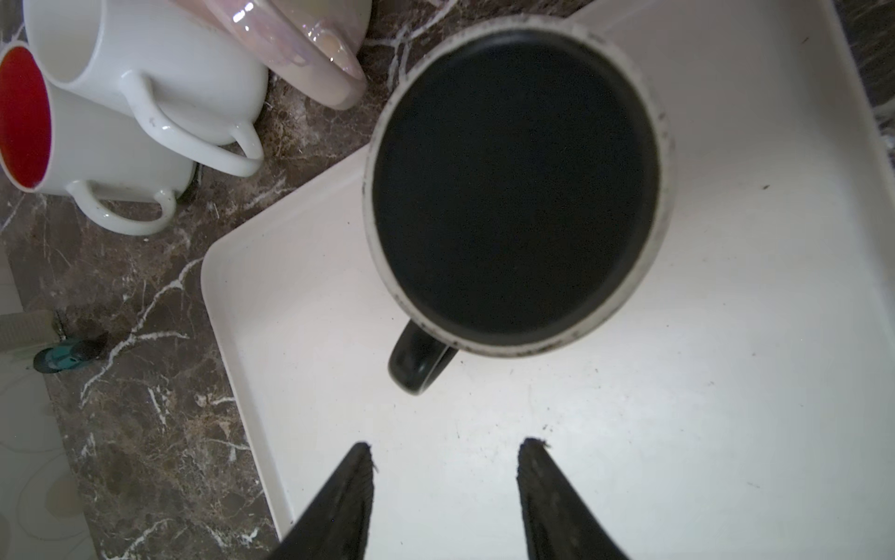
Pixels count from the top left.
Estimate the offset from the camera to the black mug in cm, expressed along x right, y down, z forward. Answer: [1.7, -2.1, 7.9]
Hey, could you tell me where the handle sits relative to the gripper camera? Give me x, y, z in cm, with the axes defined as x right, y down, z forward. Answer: [-1.0, 2.8, 11.1]
